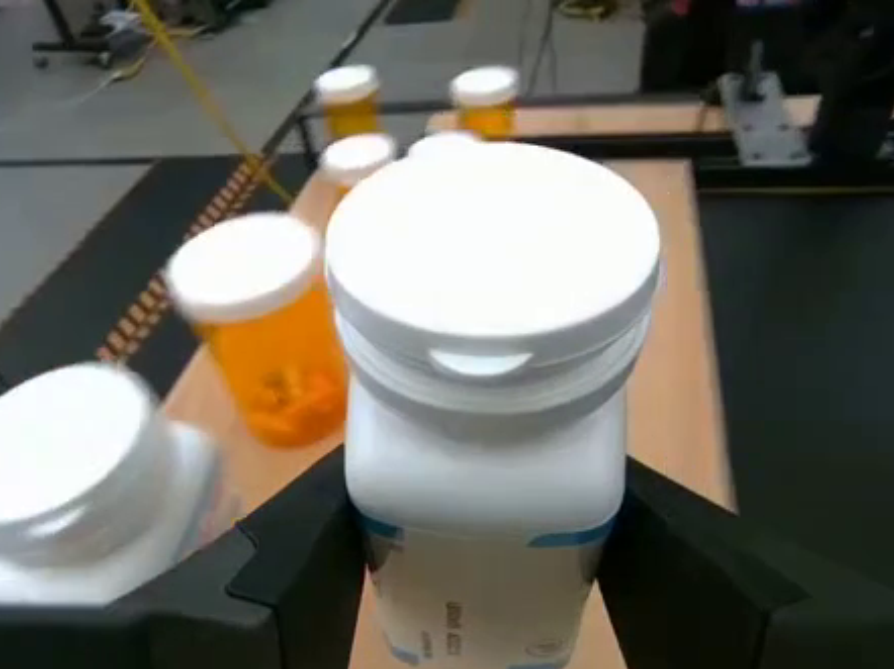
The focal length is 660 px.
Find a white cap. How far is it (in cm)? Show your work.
Position in the image: (482, 87)
Edges: (450, 90), (516, 83)
Size in pixels = √((516 − 450)² + (90 − 83)²) = 66 px
Real size ≈ 2.7 cm
Distance from the camera = focal length × real size ÷ size in pixels = 660 × 2.7 ÷ 66 = 27.0 cm
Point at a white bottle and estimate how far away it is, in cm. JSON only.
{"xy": [496, 239], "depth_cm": 7.3}
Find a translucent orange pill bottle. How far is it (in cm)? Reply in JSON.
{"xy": [243, 271], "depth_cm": 18.5}
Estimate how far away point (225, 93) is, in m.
3.18
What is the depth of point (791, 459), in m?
0.36
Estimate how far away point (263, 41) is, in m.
3.70
